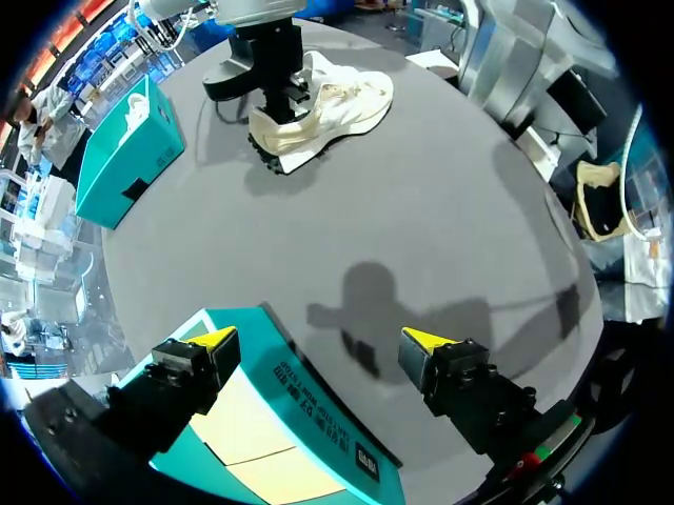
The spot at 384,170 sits 336 mm from the camera.
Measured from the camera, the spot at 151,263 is 342 mm away.
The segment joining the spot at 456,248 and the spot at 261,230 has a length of 300 mm.
